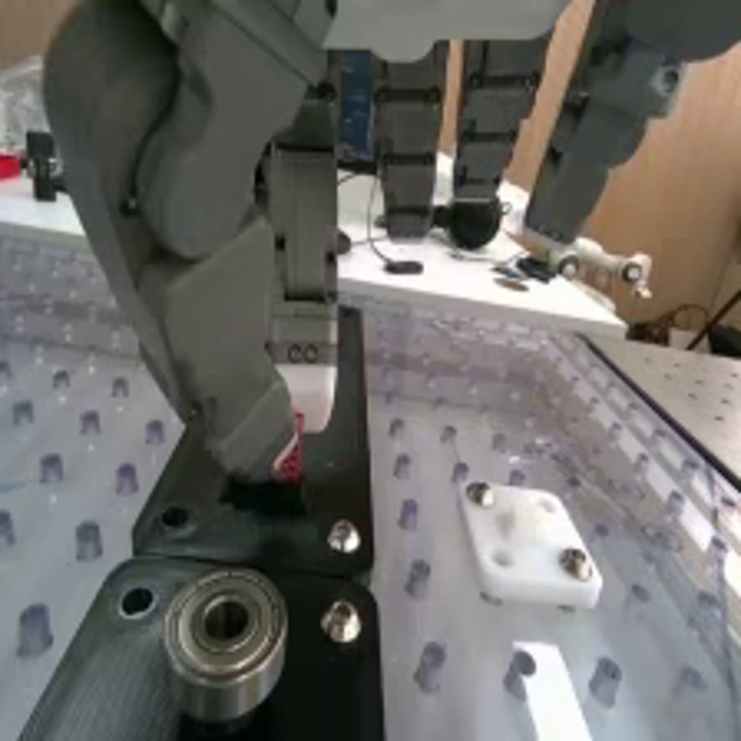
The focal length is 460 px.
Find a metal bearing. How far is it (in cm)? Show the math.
Pixel: (226, 630)
Edge pixels: (167, 646), (282, 646)
Apparent span = 282 - 167 = 115 px
Actual span ~ 2.2 cm
Depth = focal length * actual span / apparent span = 460 * 2.2 / 115 = 8.8 cm
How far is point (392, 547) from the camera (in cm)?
15.0
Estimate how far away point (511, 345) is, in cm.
32.8
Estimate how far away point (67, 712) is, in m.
0.09
